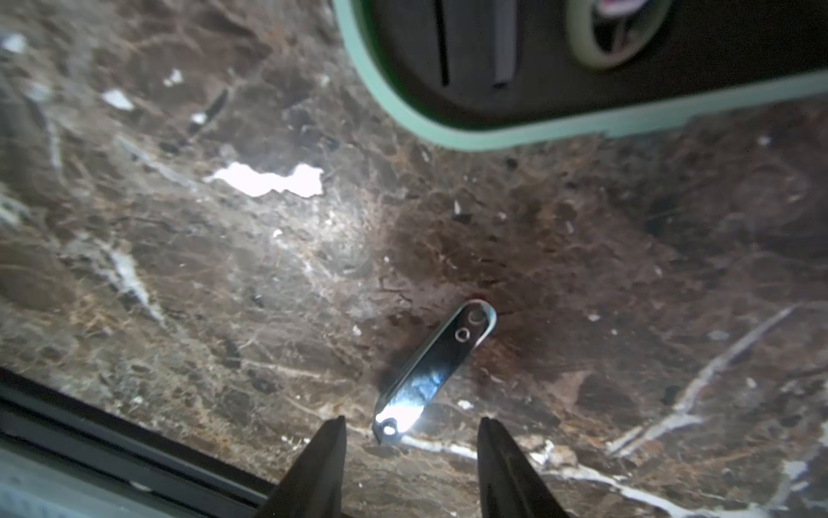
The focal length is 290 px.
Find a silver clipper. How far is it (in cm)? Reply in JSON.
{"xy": [437, 367], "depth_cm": 9.5}
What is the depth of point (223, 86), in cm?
7.2
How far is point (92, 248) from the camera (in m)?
0.097
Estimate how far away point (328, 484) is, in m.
0.074
